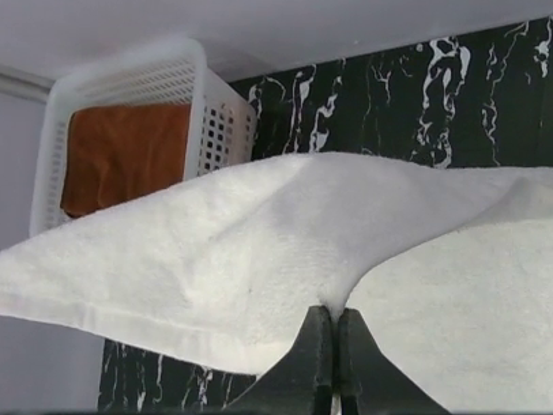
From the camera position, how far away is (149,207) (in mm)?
248

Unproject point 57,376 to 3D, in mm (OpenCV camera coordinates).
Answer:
(-307, 239, 775)

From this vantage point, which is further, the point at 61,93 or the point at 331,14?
the point at 61,93

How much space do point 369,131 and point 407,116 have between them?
0.041m

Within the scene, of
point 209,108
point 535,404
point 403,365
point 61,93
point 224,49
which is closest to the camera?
point 535,404

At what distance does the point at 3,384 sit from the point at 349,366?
2.515ft

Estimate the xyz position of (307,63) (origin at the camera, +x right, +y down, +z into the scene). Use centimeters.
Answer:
(3.2, -14.5, 55.0)

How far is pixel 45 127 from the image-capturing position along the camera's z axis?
739mm

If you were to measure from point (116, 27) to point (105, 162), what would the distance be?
20.9 cm

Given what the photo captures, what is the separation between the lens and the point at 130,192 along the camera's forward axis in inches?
26.64

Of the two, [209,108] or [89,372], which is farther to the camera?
[89,372]

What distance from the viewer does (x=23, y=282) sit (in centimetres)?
34.0

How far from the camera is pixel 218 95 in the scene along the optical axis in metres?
0.530

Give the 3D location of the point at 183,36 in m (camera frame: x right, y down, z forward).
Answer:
(-0.086, -0.161, 0.530)

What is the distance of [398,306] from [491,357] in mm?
84

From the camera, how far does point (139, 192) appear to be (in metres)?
0.665

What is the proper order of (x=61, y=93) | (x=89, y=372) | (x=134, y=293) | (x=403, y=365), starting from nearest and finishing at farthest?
1. (x=134, y=293)
2. (x=403, y=365)
3. (x=61, y=93)
4. (x=89, y=372)

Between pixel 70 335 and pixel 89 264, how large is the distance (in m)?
0.548

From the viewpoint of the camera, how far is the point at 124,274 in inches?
10.99

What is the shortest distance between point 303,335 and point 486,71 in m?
0.354

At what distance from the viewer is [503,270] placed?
1.198ft

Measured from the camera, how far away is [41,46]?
0.622 meters

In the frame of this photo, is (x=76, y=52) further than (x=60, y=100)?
No
